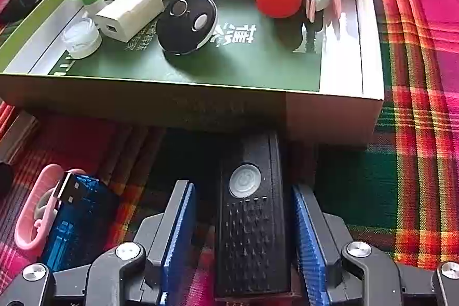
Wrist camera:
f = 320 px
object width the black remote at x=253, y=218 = 2.4 centimetres
